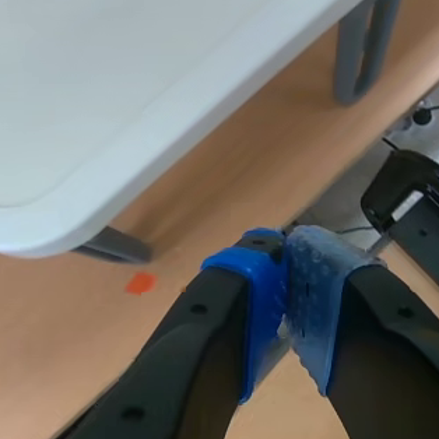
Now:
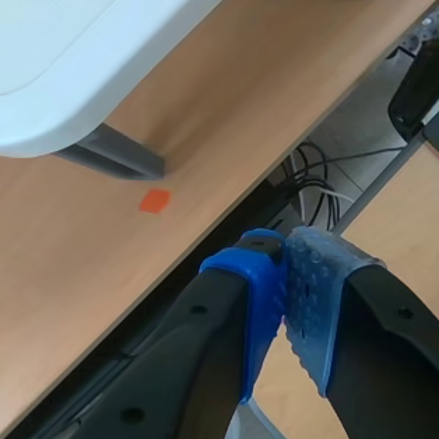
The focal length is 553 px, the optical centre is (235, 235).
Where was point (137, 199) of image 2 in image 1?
[124, 282]
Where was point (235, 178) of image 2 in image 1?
hidden
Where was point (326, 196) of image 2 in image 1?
hidden
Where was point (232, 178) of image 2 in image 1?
hidden
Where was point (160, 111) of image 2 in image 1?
[149, 199]
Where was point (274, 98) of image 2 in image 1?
[256, 193]
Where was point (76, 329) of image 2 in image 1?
[57, 403]
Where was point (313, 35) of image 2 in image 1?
[294, 138]
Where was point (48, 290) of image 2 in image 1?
[32, 364]
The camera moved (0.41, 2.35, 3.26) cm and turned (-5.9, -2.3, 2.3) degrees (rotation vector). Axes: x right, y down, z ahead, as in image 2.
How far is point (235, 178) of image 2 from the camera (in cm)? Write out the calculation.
In image 1: hidden, so can't triangulate
Depth ≈ 45.5 cm
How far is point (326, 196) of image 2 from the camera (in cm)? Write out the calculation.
In image 1: hidden, so can't triangulate
Depth ≈ 105.8 cm
